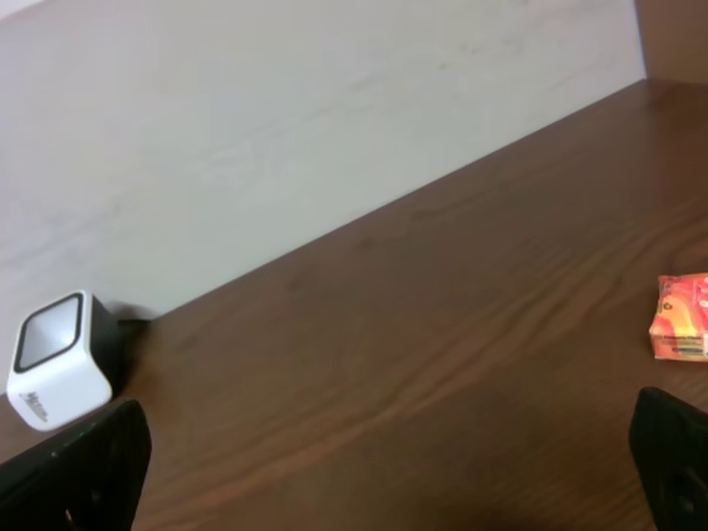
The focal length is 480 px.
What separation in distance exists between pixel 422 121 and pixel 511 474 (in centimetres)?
44.9

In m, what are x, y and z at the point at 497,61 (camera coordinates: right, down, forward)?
(0.180, -0.255, 0.583)

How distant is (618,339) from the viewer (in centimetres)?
30.1

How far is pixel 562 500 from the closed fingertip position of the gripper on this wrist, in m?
0.191

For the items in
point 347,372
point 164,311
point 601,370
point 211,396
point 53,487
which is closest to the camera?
point 53,487

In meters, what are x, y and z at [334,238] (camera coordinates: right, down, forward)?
(-0.024, -0.035, 0.611)

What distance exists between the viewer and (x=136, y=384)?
517 mm

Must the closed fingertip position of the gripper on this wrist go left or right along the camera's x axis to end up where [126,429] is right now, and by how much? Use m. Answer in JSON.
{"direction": "left", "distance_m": 0.047}

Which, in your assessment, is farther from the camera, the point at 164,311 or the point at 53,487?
the point at 164,311

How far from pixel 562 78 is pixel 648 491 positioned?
63.3 centimetres

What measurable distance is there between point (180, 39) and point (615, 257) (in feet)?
1.564

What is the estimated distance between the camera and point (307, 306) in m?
0.504

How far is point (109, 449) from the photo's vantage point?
0.083 metres

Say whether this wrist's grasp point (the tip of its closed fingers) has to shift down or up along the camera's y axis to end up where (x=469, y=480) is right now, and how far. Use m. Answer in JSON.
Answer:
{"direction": "down", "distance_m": 0.087}

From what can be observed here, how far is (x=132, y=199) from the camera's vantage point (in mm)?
567

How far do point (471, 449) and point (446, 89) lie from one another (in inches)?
17.67

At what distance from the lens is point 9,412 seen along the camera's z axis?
23.02 inches

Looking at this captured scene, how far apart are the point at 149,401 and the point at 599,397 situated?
0.401 metres

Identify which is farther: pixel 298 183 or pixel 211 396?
pixel 298 183

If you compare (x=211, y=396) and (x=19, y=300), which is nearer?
(x=211, y=396)

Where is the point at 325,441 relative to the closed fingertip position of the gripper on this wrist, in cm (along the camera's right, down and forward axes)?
(-2.5, 8.9, 24.2)

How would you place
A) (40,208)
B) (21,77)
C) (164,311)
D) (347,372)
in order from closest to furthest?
(347,372)
(21,77)
(40,208)
(164,311)

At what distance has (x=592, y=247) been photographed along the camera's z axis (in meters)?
0.388

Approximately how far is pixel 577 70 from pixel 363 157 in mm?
306

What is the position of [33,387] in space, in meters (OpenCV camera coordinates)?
(-0.304, 0.116, 0.470)

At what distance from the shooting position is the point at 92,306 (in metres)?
0.533

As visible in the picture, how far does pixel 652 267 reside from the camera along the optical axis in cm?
34.0
